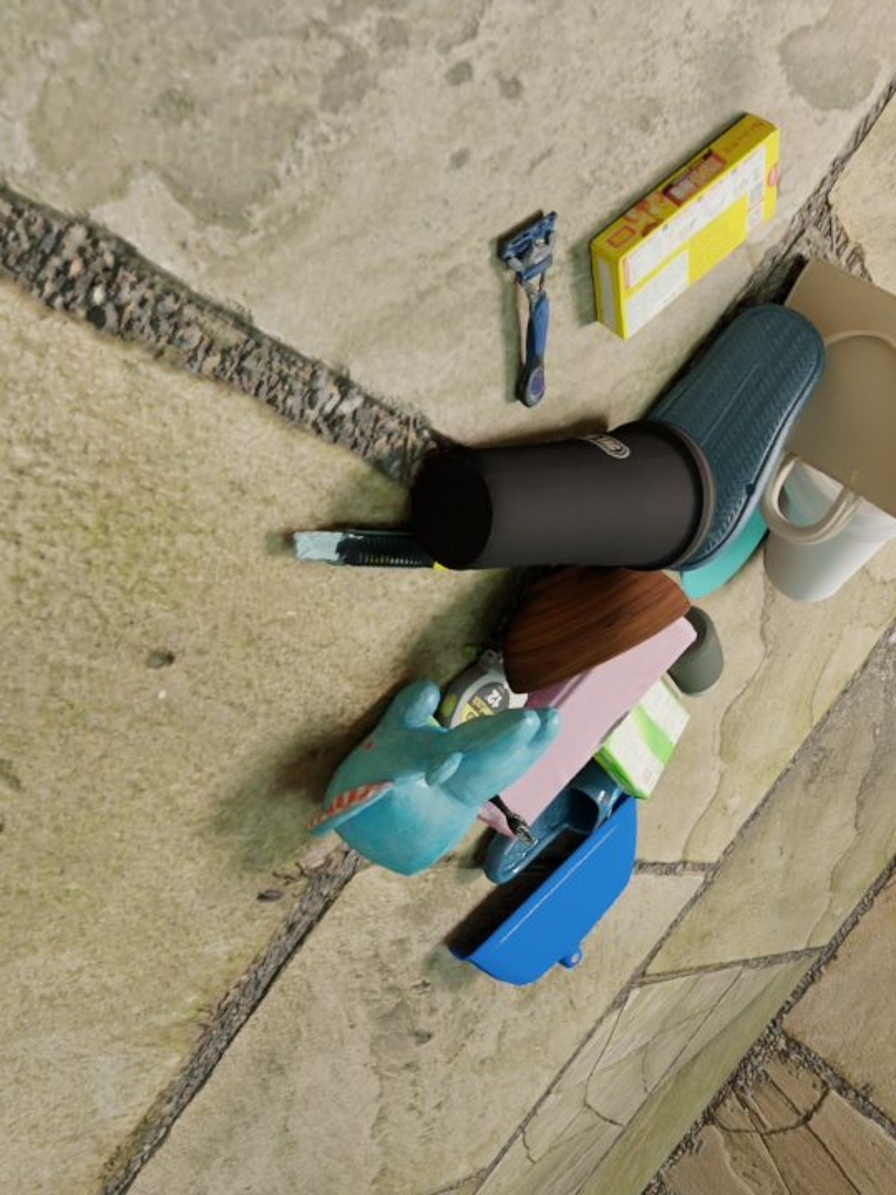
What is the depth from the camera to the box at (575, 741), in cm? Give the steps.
Opposite edges: (684, 617), (498, 832)
True span across the view ≈ 23.0 cm
Span in pixels = √((684 - 498)² + (832 - 617)²) = 284 px
Focal length ≈ 1520 px
Depth = focal length × true span / span in pixels = 1520 × 23.0 / 284 = 123.1 cm
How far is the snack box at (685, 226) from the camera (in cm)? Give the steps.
Opposite edges: (594, 302), (779, 146)
True span across the view ≈ 15.5 cm
Span in pixels = √((779 - 594)² + (302 - 146)²) = 242 px
Depth = focal length × true span / span in pixels = 1520 × 15.5 / 242 = 97.4 cm
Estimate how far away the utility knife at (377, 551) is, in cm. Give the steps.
Opposite edges: (294, 553), (430, 556)
True span across the view ≈ 8.4 cm
Span in pixels = √((430 - 294)² + (556 - 553)²) = 136 px
Depth = focal length × true span / span in pixels = 1520 × 8.4 / 136 = 93.9 cm
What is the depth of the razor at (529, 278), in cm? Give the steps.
Opposite edges: (541, 212), (527, 407)
True span across the view ≈ 11.7 cm
Span in pixels = √((541 - 527)² + (407 - 212)²) = 196 px
Depth = focal length × true span / span in pixels = 1520 × 11.7 / 196 = 90.7 cm
